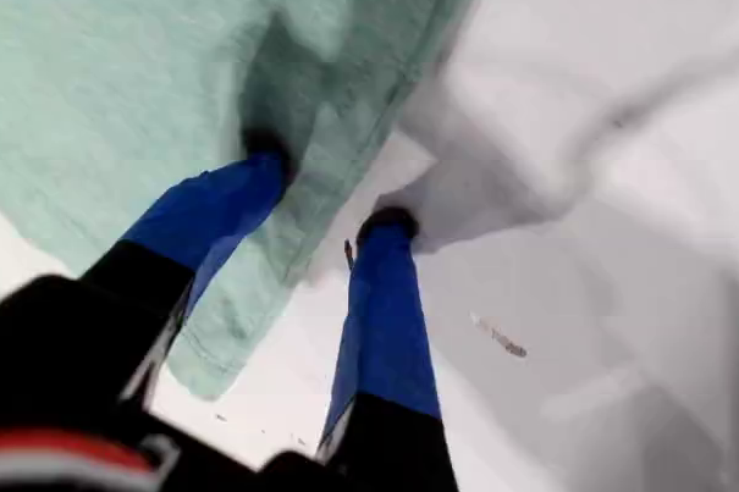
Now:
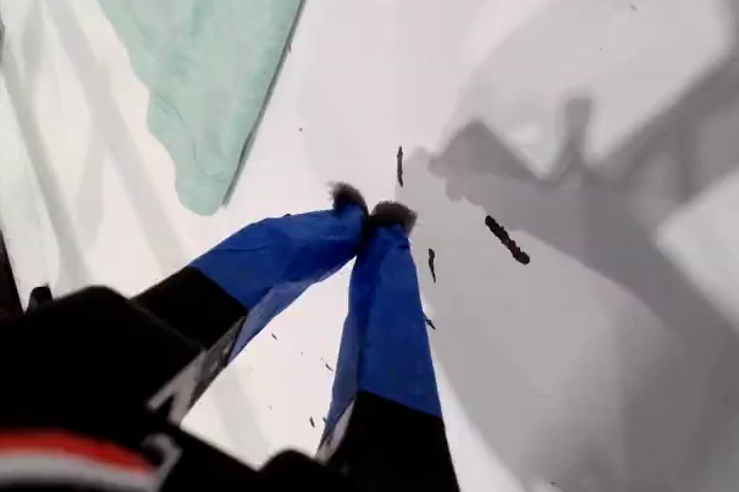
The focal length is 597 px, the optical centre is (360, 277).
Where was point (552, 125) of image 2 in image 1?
[580, 273]
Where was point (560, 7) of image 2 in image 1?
[580, 185]
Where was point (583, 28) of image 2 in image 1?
[607, 203]
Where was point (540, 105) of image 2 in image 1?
[565, 257]
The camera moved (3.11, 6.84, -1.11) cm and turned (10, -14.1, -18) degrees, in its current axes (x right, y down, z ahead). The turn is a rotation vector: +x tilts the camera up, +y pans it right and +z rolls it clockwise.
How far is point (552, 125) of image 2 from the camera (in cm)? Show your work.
Same point in image 1: (580, 273)
Lens distortion: small
Without the rotation = (580, 273) rotated by (-10, 14.1, 18) degrees = (745, 489)
Shift in y = 489 - 125 = 364 px
Pixels from centre = 489 - 277 = 212 px
Depth = (focal length × move down - pixels from centre × move ahead) / shift = (597 × 6.84 - 212 × (-1.11)) / 364 = (4083.48 - (-235.32)) / 364 = 4318.8 / 364 = 11.9 cm
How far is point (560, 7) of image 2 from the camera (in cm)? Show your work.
Same point in image 1: (580, 185)
Lens distortion: small
Without the rotation = (580, 185) rotated by (-10, 14.1, 18) degrees = (769, 391)
Shift in y = 391 - 7 = 384 px
Pixels from centre = 391 - 277 = 114 px
Depth = (focal length × move down - pixels from centre × move ahead) / shift = (597 × 6.84 - 114 × (-1.11)) / 384 = (4083.48 - (-126.54)) / 384 = 4210.02 / 384 = 11.0 cm
